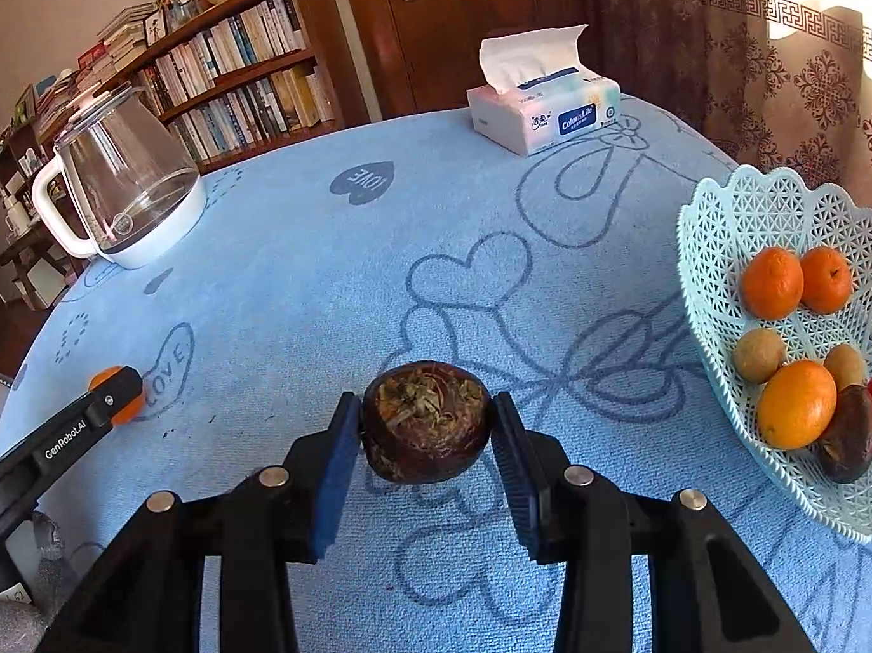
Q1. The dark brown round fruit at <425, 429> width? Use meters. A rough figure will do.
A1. 0.04 m

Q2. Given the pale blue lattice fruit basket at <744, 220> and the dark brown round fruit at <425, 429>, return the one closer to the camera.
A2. the dark brown round fruit

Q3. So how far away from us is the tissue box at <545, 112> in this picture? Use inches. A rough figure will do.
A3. 11 in

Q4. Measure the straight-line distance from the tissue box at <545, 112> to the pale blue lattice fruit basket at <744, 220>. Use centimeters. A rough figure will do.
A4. 19 cm

